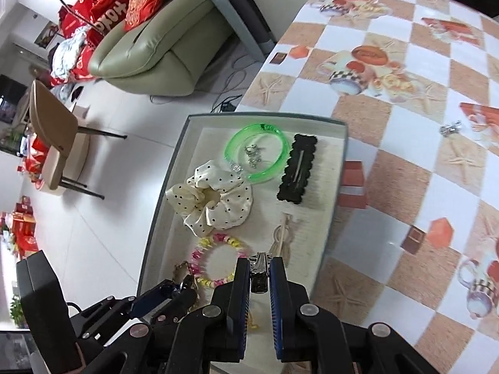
- the dotted cream scrunchie span across: 0.087 m.
- the tray/the dotted cream scrunchie farther from lens: The tray.
